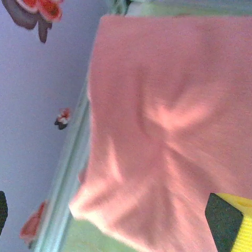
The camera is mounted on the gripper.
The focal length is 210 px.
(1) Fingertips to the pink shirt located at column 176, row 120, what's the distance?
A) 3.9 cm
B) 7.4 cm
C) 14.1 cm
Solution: B)
